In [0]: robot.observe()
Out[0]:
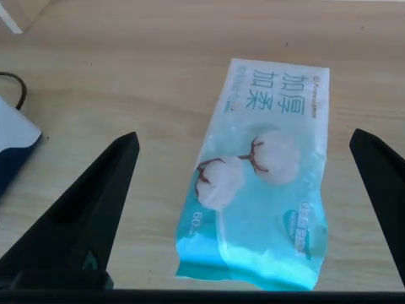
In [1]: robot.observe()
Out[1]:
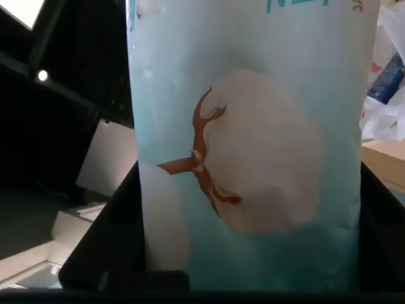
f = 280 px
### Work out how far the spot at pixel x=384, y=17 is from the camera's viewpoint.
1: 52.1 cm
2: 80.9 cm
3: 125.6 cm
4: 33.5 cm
1

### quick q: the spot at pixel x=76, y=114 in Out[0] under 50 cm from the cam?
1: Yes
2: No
1

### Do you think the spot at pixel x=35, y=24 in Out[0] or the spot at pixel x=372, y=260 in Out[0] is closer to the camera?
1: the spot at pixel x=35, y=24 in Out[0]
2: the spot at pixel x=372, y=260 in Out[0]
2

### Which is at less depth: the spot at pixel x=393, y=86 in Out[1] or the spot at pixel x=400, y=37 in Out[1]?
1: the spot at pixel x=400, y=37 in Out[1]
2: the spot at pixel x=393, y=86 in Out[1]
1

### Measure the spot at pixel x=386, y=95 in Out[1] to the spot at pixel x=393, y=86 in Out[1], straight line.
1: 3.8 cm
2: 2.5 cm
2

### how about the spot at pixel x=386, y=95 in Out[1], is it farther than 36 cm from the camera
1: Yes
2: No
1

